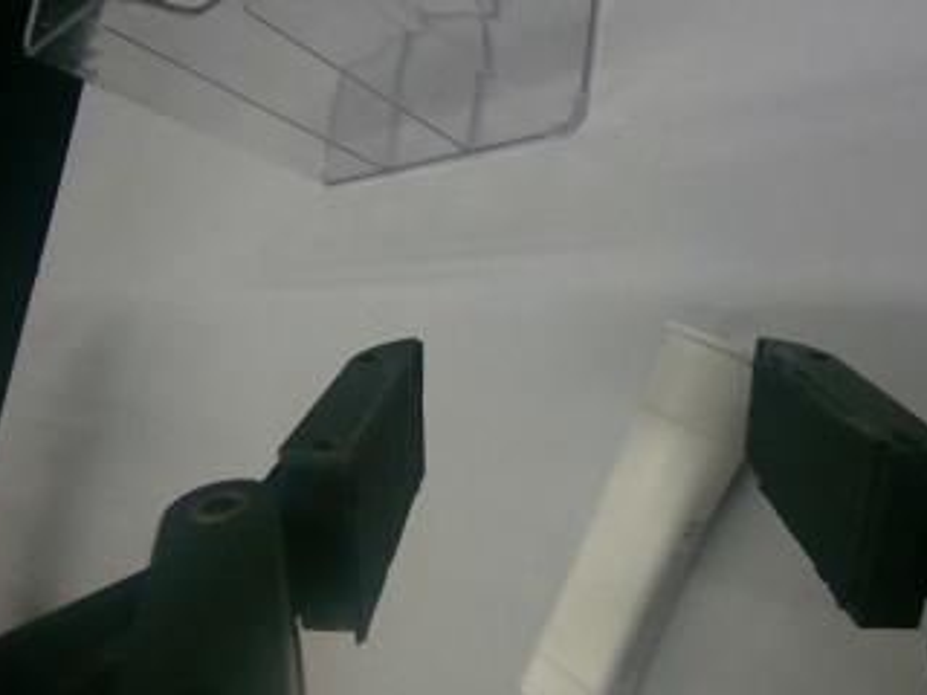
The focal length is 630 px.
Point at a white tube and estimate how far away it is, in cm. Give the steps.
Position in the image: (644, 534)
Opposite edges: (600, 504), (699, 546)
Apparent span = √((699 − 600)² + (546 − 504)²) = 108 px
Actual span ≈ 2.5 cm
Depth = focal length × actual span / apparent span = 630 × 2.5 / 108 = 14.6 cm
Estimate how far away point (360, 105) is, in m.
0.182
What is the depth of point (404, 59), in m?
0.163
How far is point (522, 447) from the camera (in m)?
0.176
